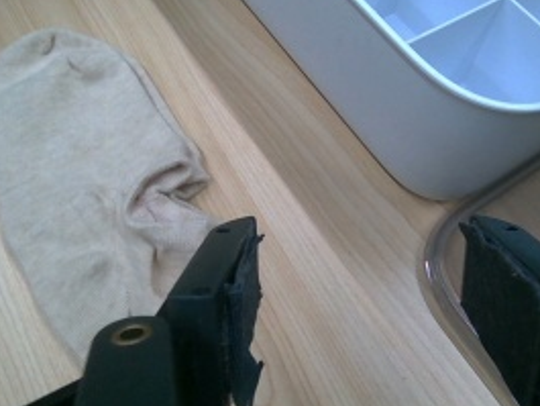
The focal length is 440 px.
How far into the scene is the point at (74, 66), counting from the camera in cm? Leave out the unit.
25.2
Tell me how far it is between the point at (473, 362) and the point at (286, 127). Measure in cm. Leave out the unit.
14.1
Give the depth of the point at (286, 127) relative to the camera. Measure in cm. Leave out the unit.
22.9
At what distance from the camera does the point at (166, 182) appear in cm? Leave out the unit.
21.6
